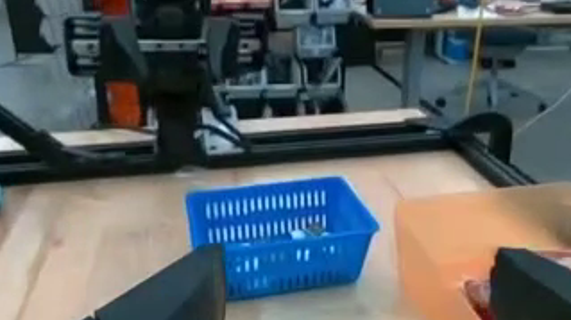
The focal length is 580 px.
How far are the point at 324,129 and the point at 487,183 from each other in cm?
23.9

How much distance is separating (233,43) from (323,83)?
184.8cm

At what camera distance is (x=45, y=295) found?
49.1cm

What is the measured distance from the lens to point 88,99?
3.03m

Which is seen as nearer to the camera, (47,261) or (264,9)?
(47,261)

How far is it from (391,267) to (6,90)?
3307mm

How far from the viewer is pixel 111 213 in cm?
62.7

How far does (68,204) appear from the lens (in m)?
0.65

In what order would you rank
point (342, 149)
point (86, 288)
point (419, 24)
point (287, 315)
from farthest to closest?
point (419, 24), point (342, 149), point (86, 288), point (287, 315)

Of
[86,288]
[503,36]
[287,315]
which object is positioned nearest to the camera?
[287,315]

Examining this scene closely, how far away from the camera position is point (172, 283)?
3.39 inches

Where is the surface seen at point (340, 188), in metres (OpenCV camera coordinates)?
(0.054, 0.028, 0.565)

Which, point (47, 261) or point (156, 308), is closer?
point (156, 308)

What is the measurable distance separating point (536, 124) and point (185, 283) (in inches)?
137.89

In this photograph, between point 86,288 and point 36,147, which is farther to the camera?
point 36,147

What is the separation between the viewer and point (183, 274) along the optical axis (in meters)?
0.09

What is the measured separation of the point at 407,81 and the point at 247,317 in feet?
7.81

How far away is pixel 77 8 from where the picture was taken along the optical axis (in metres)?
2.59

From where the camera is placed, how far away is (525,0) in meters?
2.55

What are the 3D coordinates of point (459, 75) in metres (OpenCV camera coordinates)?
(1.157, -0.558, 3.828)

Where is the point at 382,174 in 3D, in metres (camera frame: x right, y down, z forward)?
(0.118, 0.018, 0.705)

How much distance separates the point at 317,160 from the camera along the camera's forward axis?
2.460 feet

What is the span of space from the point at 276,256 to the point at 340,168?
0.28m
